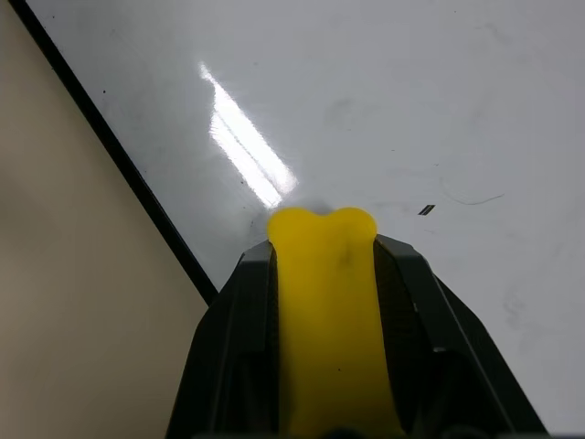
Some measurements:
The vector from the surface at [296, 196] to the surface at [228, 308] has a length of 57 mm.
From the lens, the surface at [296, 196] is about 119 mm away.
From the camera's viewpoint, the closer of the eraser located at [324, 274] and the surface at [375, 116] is the eraser located at [324, 274].
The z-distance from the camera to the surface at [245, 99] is 122 mm.
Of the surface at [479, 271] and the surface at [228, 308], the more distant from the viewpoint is the surface at [479, 271].
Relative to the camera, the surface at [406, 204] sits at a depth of 122 mm.
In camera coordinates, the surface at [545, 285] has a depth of 120 mm.
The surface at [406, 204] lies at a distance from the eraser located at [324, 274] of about 48 mm.
